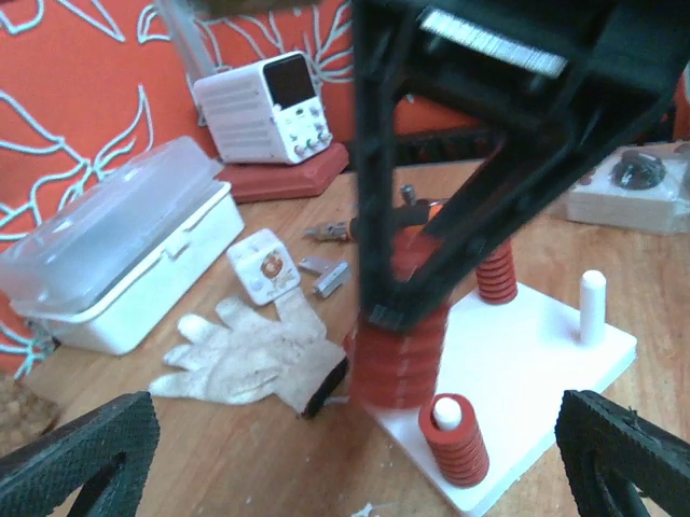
camera distance: the bare white peg near (593, 303) less than the large spring near (401, 361)?
1. Yes
2. No

2. No

Now determine: the small red spring near (453, 436) or the spot at (92, 259), which is farther from the camera?
1. the spot at (92, 259)
2. the small red spring near (453, 436)

1. the spot at (92, 259)

Say which is more distant from the camera: the spot at (638, 59) or the spot at (268, 74).
1. the spot at (268, 74)
2. the spot at (638, 59)

1. the spot at (268, 74)

For this image, determine the depth of the spot at (451, 218).
1. 3 in
2. 5 in

2. 5 in

